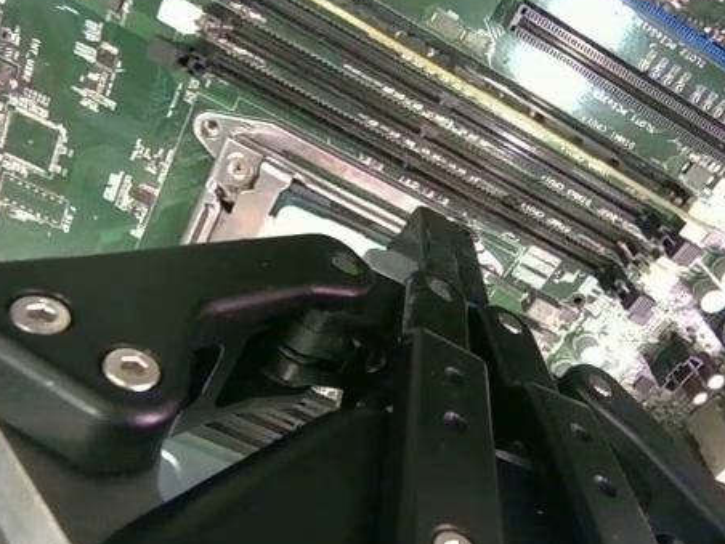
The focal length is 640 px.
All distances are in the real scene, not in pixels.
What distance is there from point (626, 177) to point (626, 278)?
1.20 inches

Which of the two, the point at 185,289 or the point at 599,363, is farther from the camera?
the point at 599,363

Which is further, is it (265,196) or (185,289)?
(265,196)

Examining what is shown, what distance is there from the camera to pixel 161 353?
0.248ft

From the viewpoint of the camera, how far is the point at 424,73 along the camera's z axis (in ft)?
0.571

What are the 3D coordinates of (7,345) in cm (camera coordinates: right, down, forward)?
(-3.7, 0.8, 6.7)

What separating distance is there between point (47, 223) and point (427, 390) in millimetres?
165

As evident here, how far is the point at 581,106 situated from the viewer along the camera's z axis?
0.177 m

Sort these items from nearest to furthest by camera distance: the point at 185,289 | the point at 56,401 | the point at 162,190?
the point at 56,401, the point at 185,289, the point at 162,190

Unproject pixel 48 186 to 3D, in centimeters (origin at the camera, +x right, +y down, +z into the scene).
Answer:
(-9.7, -2.6, 20.0)

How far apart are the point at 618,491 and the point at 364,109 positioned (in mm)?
127

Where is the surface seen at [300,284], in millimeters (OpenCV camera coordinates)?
(-10, 2, 101)

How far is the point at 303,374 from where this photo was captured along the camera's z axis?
0.109 meters

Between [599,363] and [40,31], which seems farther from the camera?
[599,363]

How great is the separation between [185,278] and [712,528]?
0.085m

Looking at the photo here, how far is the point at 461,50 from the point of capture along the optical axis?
172 millimetres

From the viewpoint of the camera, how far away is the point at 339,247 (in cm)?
11.6

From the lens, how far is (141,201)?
199 millimetres

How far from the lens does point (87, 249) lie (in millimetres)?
209

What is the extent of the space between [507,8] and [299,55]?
5.7 cm

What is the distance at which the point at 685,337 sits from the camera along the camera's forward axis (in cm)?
21.0

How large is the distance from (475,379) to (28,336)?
59mm

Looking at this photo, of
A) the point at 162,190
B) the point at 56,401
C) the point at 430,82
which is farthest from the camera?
the point at 162,190
